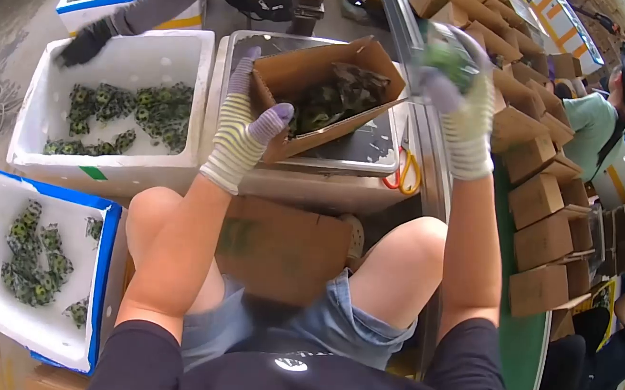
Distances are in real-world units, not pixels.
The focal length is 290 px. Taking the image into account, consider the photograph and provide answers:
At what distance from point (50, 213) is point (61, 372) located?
0.488m

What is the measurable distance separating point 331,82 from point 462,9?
0.473 meters

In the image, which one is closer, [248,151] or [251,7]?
[248,151]

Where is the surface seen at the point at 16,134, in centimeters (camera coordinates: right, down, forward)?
(-66.7, -13.7, 40.0)

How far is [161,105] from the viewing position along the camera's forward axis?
0.768m

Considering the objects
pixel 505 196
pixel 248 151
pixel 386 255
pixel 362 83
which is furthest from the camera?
pixel 505 196

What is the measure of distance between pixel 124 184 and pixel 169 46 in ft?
1.212

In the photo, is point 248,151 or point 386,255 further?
point 386,255

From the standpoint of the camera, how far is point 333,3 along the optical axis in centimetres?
113.6

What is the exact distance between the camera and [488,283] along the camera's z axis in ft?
1.006

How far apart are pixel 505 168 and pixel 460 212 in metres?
0.500

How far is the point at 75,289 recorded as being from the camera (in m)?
0.604

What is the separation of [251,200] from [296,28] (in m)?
0.418

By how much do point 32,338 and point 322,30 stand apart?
4.807 feet

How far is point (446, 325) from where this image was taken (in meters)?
0.324

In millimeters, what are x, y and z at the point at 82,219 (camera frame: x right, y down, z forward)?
(-622, 73, 621)

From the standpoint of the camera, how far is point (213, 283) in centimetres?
44.5

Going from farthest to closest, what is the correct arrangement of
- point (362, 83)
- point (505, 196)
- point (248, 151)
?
point (505, 196) → point (362, 83) → point (248, 151)

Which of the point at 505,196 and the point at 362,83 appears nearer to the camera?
the point at 362,83

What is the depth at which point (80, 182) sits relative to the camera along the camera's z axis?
0.547 m

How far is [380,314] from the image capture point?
43.8 cm

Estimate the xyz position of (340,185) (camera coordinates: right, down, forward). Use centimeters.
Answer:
(6.0, -2.1, 63.2)

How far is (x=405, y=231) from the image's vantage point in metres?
0.471
